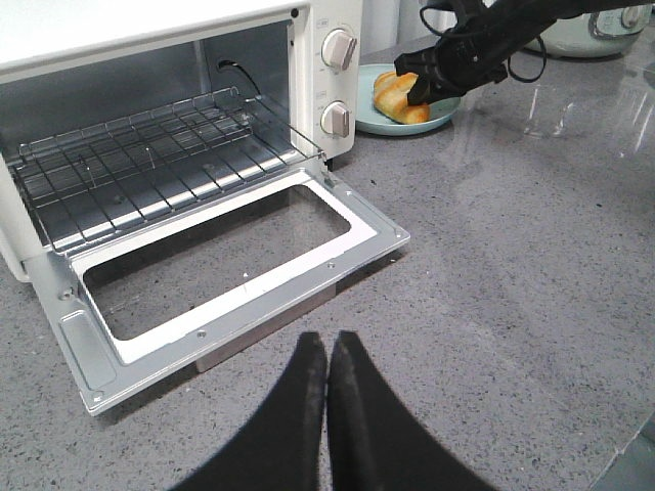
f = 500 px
Give the depth of the point at 260,304 relative to the camera. ~39.0 cm.
What is the direct line distance between the point at 639,126 and the point at 344,406? ~74.2 cm.
Does the point at 344,406 sit beyond the 20 cm mark from the camera? Answer yes or no. No.
The point at 1,243 — depth? ~38.8 cm.
What's the depth to the point at 584,105? ~72.8 cm.
Kindly provide the distance between the point at 1,243 and the point at 375,120. ~46.3 cm.
Report the depth value at the point at 639,126. ~68.2 cm.
Is it more than 33 cm from the camera to the point at 375,120? Answer yes or no. Yes.
